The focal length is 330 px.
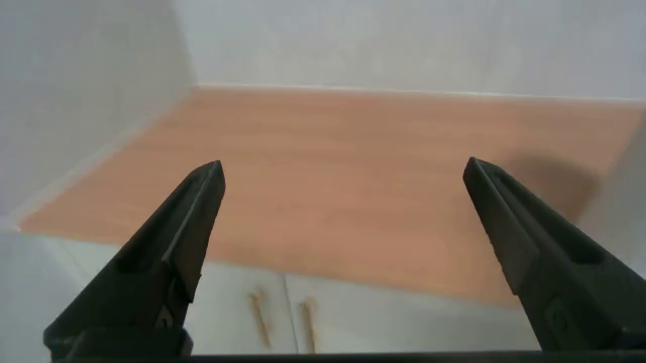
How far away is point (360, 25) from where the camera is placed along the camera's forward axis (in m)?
0.779

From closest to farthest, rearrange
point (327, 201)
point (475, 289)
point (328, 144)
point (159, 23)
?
point (475, 289), point (327, 201), point (328, 144), point (159, 23)

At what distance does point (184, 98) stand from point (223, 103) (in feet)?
0.431

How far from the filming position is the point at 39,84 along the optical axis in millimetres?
559

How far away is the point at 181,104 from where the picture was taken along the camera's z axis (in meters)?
0.862

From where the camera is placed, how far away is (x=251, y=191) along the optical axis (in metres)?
0.555

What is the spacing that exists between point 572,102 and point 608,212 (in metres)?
0.567

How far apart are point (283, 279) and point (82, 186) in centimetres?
43.5

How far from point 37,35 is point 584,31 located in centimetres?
107.3

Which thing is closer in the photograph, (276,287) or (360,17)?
(276,287)

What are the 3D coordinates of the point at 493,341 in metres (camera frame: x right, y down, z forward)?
(0.235, 0.217, 0.452)

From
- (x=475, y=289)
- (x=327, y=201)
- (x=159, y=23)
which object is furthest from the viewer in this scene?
(x=159, y=23)

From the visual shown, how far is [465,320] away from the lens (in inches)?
16.81

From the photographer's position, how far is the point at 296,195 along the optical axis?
54.4 cm

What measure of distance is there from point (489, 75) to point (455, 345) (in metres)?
0.640

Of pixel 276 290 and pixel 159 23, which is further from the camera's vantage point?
pixel 159 23

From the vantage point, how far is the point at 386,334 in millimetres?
484

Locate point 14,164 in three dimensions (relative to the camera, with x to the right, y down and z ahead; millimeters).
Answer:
(-511, -33, 535)

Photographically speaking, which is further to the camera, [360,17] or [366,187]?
[360,17]

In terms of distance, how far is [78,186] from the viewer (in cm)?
59.0

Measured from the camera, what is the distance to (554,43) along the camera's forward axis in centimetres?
73.5

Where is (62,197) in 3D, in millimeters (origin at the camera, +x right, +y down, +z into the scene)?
(-456, 21, 565)

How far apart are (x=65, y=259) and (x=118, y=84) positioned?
1.326ft
